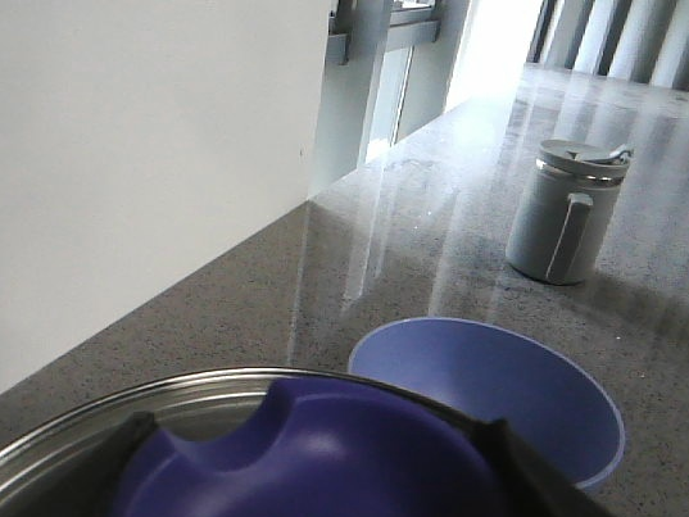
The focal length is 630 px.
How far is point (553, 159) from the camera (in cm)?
59.3
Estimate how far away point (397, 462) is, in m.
0.096
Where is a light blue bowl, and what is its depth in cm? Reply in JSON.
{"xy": [488, 371], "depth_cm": 41.1}
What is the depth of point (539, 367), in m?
0.394
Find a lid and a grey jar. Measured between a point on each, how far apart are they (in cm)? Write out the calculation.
Lid: pixel (579, 159), depth ≈ 58.8 cm
Grey jar: pixel (570, 195), depth ≈ 57.8 cm
Offset in the image plane ≈ 3.6 cm
Depth offset = 58.8 − 57.8 = 1.0 cm
Straight-line distance = √(offset in the image plane² + depth offset²) = √(3.6² + 1.0²) = 3.7 cm
